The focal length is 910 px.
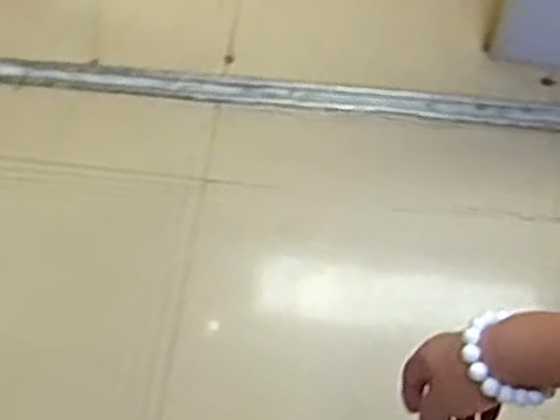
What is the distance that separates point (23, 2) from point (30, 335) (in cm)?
73.0

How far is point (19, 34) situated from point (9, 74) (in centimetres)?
16.5

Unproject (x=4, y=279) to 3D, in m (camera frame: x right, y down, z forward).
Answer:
(-0.501, 0.126, 1.634)

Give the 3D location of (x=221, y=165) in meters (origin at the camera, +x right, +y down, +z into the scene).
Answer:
(-0.109, -0.083, 1.678)

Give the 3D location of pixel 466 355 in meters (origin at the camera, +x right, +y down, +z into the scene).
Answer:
(0.125, 0.097, 0.656)

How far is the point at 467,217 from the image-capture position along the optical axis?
1679 mm

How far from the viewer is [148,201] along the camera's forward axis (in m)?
1.649

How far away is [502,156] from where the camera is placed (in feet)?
5.590

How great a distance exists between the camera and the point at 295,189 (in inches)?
65.74

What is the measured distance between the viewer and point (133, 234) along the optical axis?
5.410 feet

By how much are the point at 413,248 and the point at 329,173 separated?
0.199 metres

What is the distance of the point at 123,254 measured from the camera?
164.9cm

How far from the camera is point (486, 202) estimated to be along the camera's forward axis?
1.674 metres

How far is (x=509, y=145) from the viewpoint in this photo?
1.719 metres

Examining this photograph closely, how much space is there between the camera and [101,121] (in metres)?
1.709

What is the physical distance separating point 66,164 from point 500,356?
1.178 metres
